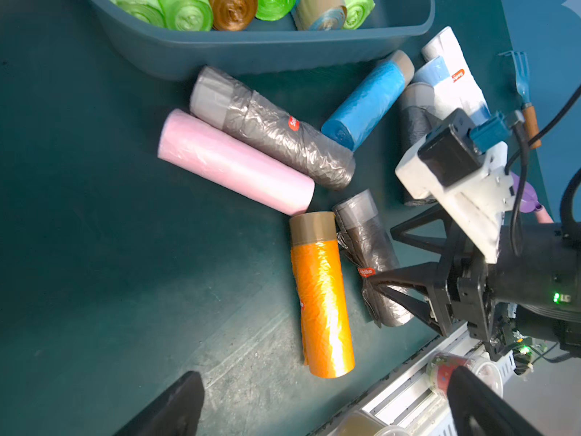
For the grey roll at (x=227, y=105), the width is 4.1 centimetres.
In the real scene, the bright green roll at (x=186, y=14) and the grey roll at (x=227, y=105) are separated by 7.7 centimetres, point to point.
